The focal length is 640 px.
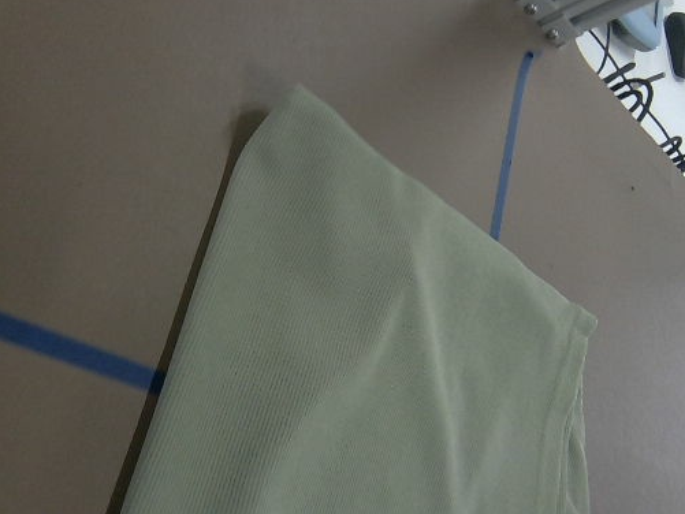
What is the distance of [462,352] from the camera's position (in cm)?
40.2

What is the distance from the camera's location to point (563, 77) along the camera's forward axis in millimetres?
548

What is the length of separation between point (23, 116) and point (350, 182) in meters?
0.171

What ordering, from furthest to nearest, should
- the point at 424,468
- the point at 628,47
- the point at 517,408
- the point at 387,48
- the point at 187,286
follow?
the point at 628,47 > the point at 517,408 > the point at 387,48 > the point at 424,468 > the point at 187,286

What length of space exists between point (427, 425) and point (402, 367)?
0.038 meters

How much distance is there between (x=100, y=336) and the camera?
0.829 feet

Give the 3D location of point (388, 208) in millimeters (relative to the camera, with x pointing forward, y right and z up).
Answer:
(378, 27, 29)

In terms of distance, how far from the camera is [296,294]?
0.320 meters

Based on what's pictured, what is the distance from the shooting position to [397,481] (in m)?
0.344

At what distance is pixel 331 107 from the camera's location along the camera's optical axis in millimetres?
359

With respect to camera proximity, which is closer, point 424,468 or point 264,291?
point 264,291

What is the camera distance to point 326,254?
33.8 cm

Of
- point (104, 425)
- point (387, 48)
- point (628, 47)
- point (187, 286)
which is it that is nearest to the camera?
point (104, 425)

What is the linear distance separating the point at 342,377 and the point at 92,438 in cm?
13.1

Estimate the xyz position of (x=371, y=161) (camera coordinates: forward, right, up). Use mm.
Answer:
(373, 17, 55)

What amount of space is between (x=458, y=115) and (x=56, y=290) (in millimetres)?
293

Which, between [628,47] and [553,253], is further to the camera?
[628,47]

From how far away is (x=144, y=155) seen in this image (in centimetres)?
27.9

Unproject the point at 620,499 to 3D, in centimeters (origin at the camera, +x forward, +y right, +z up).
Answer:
(50.4, 22.1, -19.3)

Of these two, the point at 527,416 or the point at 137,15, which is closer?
the point at 137,15

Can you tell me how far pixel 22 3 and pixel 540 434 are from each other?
1.298ft

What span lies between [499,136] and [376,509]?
27.7 cm

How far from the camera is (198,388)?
27.4 centimetres
